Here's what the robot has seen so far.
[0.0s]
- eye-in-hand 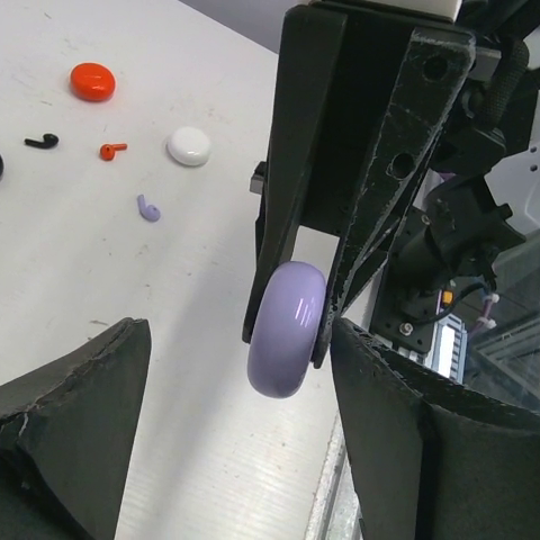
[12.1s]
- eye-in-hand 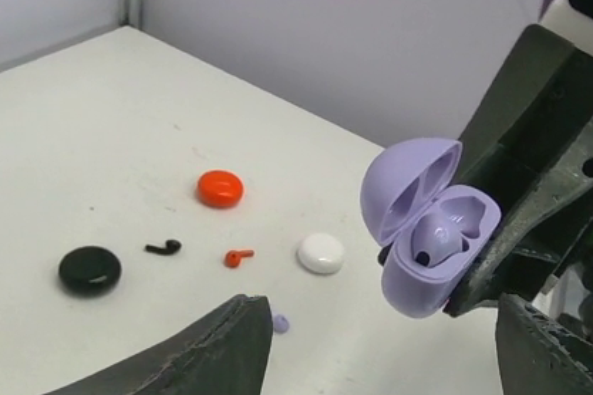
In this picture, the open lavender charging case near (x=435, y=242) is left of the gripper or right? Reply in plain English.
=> Relative to my fingers, the open lavender charging case near (x=435, y=242) is on my right.
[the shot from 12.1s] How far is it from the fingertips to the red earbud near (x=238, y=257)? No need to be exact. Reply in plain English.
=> The gap from the gripper tips to the red earbud near (x=238, y=257) is around 17 inches.
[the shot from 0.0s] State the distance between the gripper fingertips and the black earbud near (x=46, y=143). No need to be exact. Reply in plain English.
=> The distance from the fingertips to the black earbud near (x=46, y=143) is 15 inches.
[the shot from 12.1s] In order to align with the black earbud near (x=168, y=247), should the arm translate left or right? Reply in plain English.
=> To reach the black earbud near (x=168, y=247), the hand has to go left.
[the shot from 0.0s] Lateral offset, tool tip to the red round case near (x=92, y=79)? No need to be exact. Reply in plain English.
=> Measured sideways from the fingers, the position of the red round case near (x=92, y=79) is 7 inches left.
